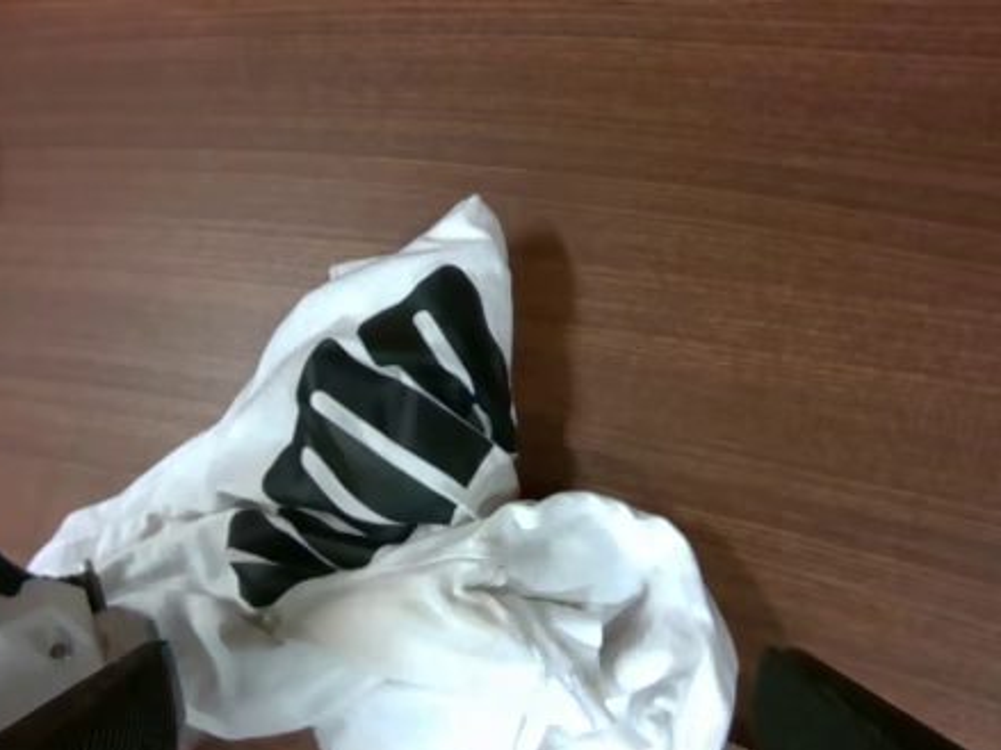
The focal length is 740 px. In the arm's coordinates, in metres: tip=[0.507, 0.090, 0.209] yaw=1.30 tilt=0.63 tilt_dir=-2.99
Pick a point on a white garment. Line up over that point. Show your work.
White garment: pixel (482, 634)
Spot straight below the gripper: (630, 572)
Offset right in the picture ≈ -0.052 m
Offset up in the picture ≈ -0.023 m
Picture right, in the arm's axes = (cos(yaw), sin(yaw)) = (cos(1.30), sin(1.30)) = (0.267, 0.964)
Picture up, in the arm's axes = (-sin(yaw), cos(yaw)) = (-0.964, 0.267)
Move = offset right × picture right + offset up × picture up = -0.052 × (0.267, 0.964) + (-0.023) × (-0.964, 0.267) = (0.008, -0.056) m
Goal = tip + move = (0.507, 0.090) + (0.008, -0.056) = (0.515, 0.034) m
Length of the move = √(0.008² + (-0.056)²) = 0.057 m
Lined up before the move (within 0.02 m)? 0.057 ≥ 0.02, so no
